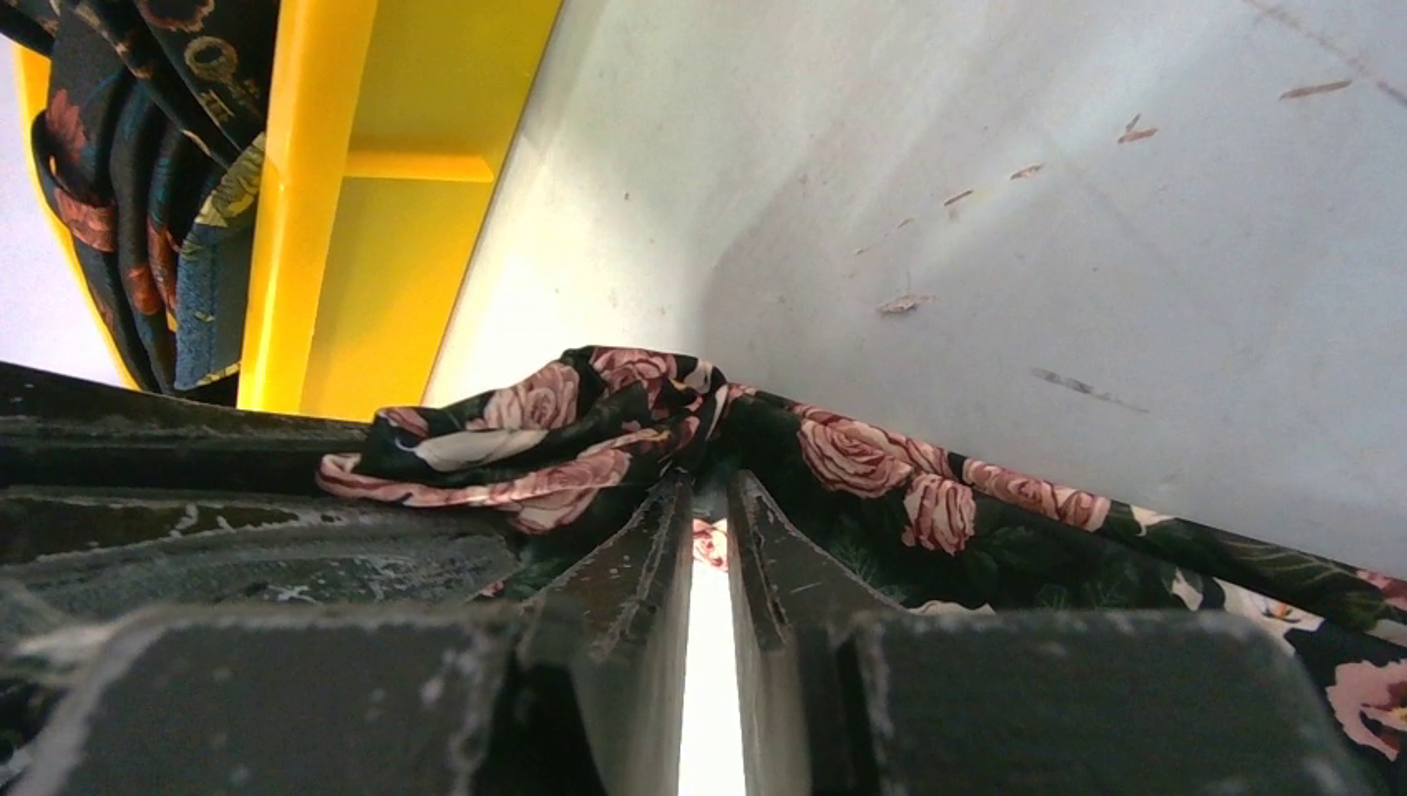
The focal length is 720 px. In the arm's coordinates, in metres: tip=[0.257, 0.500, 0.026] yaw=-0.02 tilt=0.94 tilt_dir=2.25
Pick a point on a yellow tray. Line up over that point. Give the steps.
Yellow tray: pixel (402, 73)
Going straight down, the gripper lands at: (706, 484)
Error right in the image: about -0.057 m
Error up in the image: about 0.085 m
Image right, in the arm's axes = (cos(yaw), sin(yaw)) = (cos(-0.02), sin(-0.02)) = (1.000, -0.020)
Image up, in the arm's axes = (-sin(yaw), cos(yaw)) = (0.020, 1.000)
Move = error right * image right + error up * image up = -0.057 * (1.000, -0.020) + 0.085 * (0.020, 1.000) = (-0.055, 0.086) m
New position = tip + move = (0.257, 0.500) + (-0.055, 0.086) = (0.202, 0.586) m
Distance to move = sqrt((-0.055)^2 + 0.086^2) = 0.102 m
Lined up to begin with (within 0.02 m)? 0.102 >= 0.02, so no
